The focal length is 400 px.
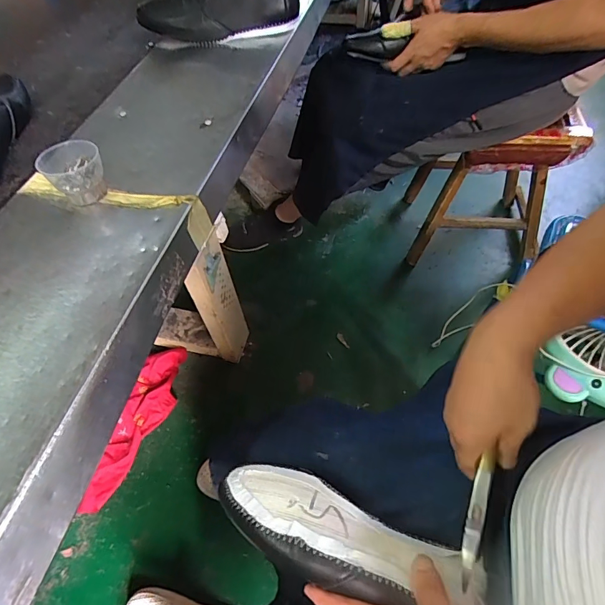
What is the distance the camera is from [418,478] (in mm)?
412

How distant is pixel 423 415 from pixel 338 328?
2.230 feet

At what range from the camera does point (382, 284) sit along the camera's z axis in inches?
48.84

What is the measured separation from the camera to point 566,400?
0.663 m

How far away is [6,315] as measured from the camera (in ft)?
1.260

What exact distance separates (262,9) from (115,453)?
984 millimetres

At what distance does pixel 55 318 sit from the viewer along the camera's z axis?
14.99 inches

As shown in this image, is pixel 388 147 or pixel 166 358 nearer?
pixel 388 147

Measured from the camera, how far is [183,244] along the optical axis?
0.443 m

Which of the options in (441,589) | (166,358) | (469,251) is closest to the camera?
(441,589)

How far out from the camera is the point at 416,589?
0.329 m

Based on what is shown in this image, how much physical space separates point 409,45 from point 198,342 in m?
0.821

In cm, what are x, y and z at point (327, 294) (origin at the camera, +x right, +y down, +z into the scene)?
(7.5, -2.4, 123.4)

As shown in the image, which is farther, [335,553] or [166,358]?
[166,358]

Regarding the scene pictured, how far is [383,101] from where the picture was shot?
2.813 feet

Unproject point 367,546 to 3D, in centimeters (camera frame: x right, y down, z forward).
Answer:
(5.9, 21.9, 36.4)

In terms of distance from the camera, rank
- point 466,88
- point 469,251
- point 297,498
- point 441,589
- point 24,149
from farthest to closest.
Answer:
1. point 469,251
2. point 466,88
3. point 24,149
4. point 297,498
5. point 441,589

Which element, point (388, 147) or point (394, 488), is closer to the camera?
point (394, 488)

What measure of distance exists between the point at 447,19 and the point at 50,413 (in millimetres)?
907

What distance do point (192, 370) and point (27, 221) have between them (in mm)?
689

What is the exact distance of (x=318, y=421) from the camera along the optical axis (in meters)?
0.494

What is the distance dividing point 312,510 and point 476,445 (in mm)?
164

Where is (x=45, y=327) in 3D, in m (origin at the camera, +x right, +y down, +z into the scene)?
(-0.239, 0.023, 0.376)
